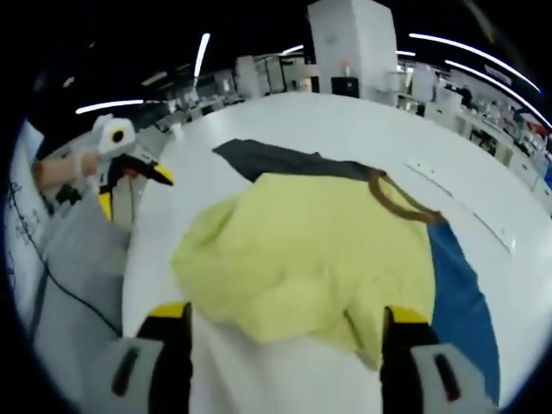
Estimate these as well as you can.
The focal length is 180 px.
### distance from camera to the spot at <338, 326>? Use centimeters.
The distance between the lens and the spot at <338, 326> is 13.5cm.

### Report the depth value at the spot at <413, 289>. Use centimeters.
Measured from the camera, the spot at <413, 289> is 14.2cm away.

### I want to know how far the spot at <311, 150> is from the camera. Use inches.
From where the picture was taken, the spot at <311, 150> is about 15.1in away.

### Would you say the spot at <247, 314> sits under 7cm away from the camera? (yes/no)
no

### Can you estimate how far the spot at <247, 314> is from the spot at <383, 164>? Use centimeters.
A string stretched from the spot at <383, 164> to the spot at <247, 314> would measure 34.8cm.

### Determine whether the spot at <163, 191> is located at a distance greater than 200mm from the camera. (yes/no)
yes

